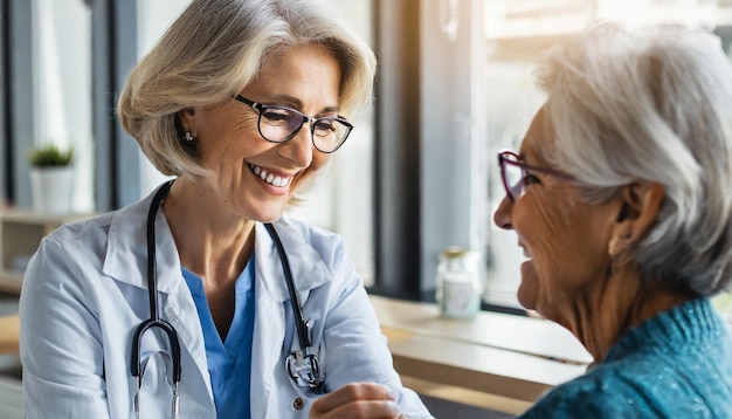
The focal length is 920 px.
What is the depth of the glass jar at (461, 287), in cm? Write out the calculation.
Edges: (457, 246), (457, 319)
Physical size ≈ 20.5 cm
Apparent size = 319 - 246 = 73 px
Depth = focal length × physical size / apparent size = 920 × 20.5 / 73 = 258.4 cm
